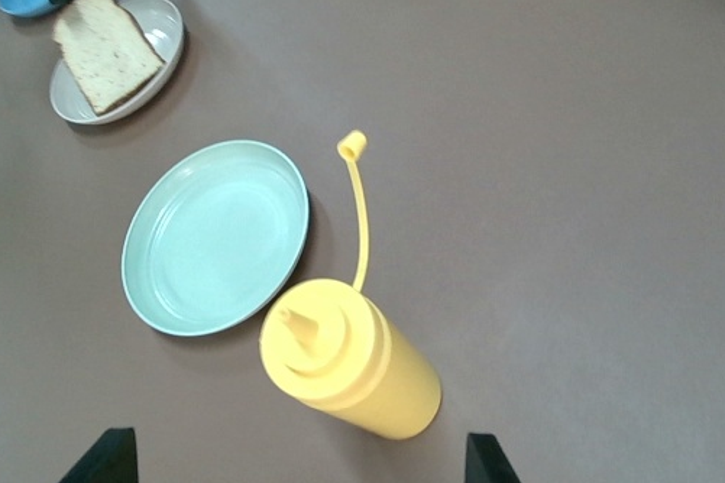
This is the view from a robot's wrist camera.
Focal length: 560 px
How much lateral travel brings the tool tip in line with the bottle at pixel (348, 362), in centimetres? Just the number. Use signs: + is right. +1.4
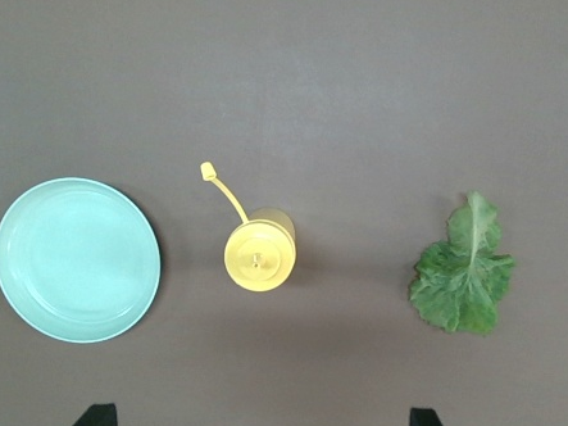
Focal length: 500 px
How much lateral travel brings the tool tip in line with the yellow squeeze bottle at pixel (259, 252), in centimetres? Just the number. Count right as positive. -2.2
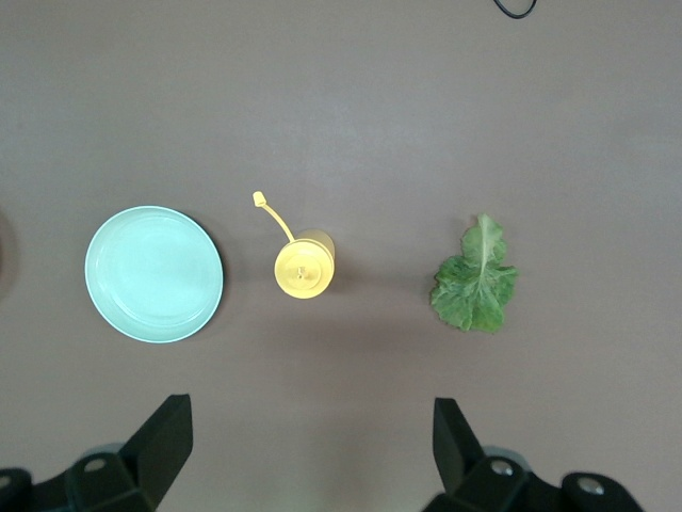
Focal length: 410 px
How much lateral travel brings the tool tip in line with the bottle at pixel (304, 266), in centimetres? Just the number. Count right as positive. -2.8
